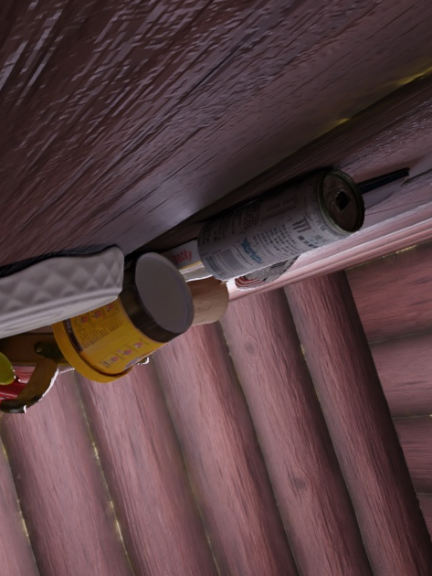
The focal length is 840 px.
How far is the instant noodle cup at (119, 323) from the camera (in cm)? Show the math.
Edges: (71, 366), (182, 275)
Actual size ≈ 15.3 cm
Size in the image = √((182 - 71)² + (366 - 275)²) = 144 px
Depth = focal length × actual size / size in the image = 840 × 15.3 / 144 = 89.2 cm
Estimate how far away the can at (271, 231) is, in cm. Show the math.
Edges: (199, 258), (359, 192)
Actual size ≈ 15.0 cm
Size in the image = √((359 - 199)² + (258 - 192)²) = 173 px
Depth = focal length × actual size / size in the image = 840 × 15.0 / 173 = 72.8 cm
